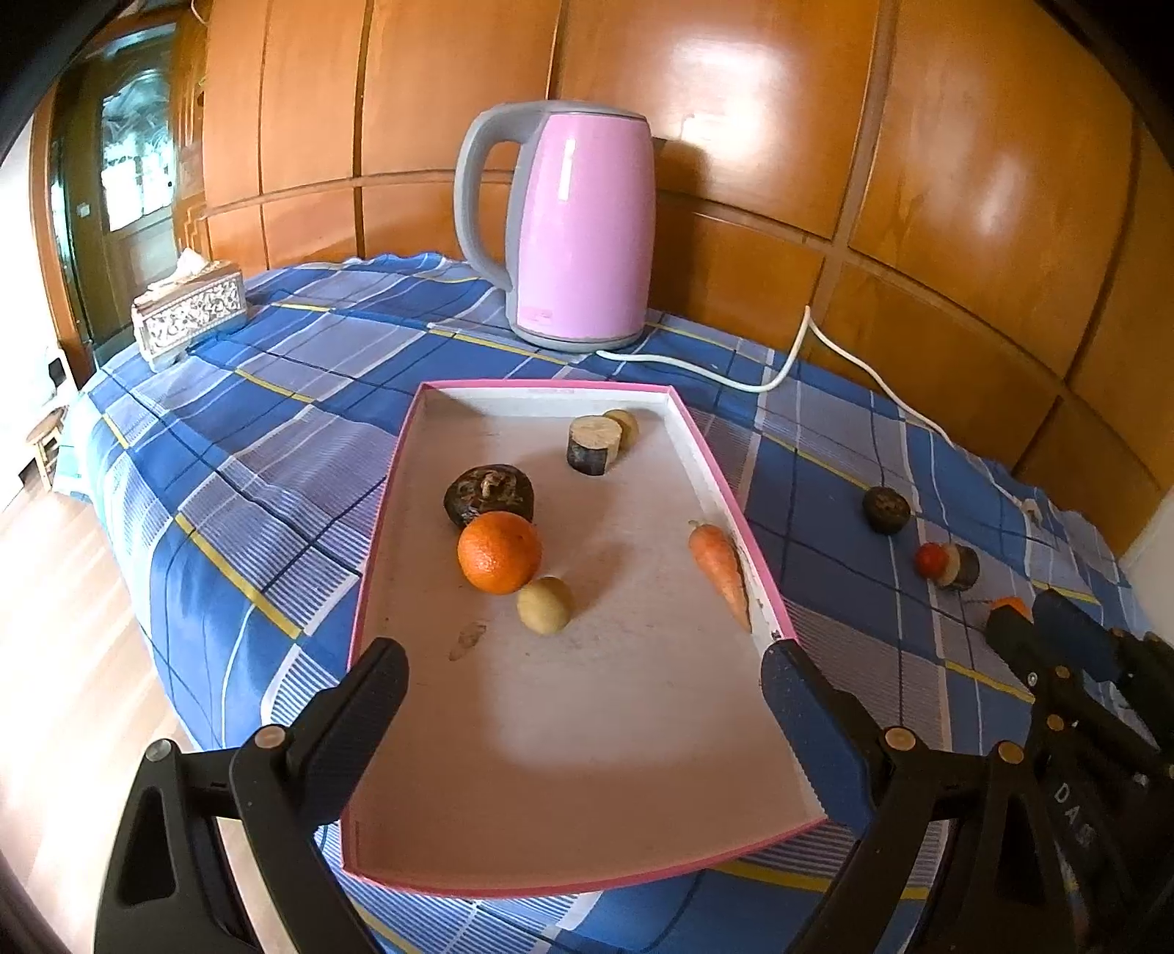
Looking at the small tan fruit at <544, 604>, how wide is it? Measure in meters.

0.024m

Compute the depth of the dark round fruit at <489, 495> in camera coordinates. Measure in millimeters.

228mm

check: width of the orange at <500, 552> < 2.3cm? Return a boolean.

false

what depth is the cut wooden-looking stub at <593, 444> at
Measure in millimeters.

272mm

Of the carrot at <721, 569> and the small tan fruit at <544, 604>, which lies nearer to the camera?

the small tan fruit

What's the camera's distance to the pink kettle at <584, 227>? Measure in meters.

0.331m

